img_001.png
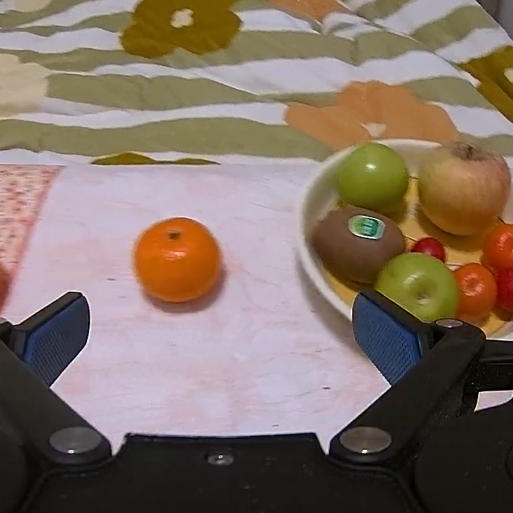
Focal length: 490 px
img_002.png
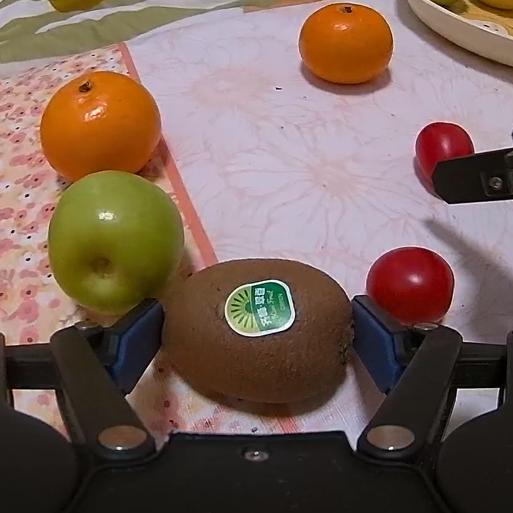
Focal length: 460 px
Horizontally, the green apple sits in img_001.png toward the right.
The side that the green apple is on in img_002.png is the left.
